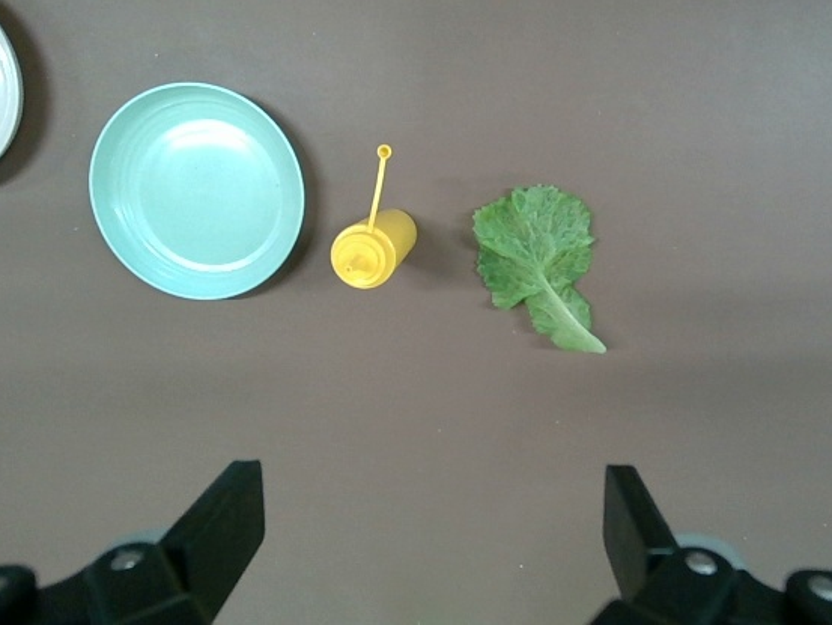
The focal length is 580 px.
In the end effector frame, the vertical misalignment between the approach axis and the yellow squeeze bottle at 372,247 is 4 cm up.
Measured along the approach axis, the fingertips are short of the green lettuce leaf at 531,234 by 39 cm.
Depth aside, aligning with the green lettuce leaf at 531,234 needs a move of 6 cm to the right and 5 cm up.
To center on the yellow squeeze bottle at 372,247, the arm must translate left.
In the gripper's forward direction, the gap from the tips to the yellow squeeze bottle at 372,247 measures 25 cm.
